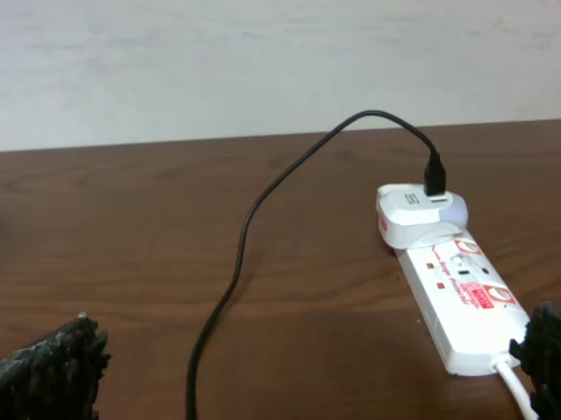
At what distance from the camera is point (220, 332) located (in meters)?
0.318

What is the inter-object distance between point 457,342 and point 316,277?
0.420 feet

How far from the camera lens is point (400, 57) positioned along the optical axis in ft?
1.860

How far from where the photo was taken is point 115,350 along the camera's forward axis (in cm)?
31.0

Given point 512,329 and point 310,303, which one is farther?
point 310,303

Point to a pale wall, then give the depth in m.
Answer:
(277, 46), 0.556 m

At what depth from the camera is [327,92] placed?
23.32 inches

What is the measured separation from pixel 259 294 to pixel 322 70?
0.353 meters

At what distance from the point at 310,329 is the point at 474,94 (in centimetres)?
46.3

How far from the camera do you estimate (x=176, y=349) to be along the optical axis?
30.7 cm

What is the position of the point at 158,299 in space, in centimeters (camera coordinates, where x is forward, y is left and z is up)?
(35.0, 9.9, -7.3)

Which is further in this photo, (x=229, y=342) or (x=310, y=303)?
(x=310, y=303)

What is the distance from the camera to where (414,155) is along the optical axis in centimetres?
54.2

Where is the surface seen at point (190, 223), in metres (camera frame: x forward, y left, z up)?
(0.442, 0.092, -0.013)

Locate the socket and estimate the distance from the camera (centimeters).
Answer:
(460, 291), 29.8 centimeters

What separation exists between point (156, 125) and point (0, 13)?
0.224 metres

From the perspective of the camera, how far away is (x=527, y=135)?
57.5cm

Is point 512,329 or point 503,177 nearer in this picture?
point 512,329

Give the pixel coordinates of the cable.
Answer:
(240,254)

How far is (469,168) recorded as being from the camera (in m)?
0.505
